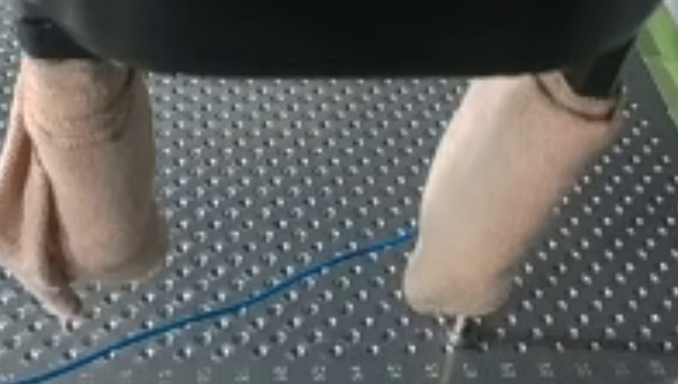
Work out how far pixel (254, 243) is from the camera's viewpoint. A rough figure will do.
Maybe 25 inches.

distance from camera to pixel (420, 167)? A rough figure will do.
27 inches.

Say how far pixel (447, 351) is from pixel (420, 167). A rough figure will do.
That's roughly 6 inches.

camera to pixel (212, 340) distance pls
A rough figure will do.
It's 22 inches away.

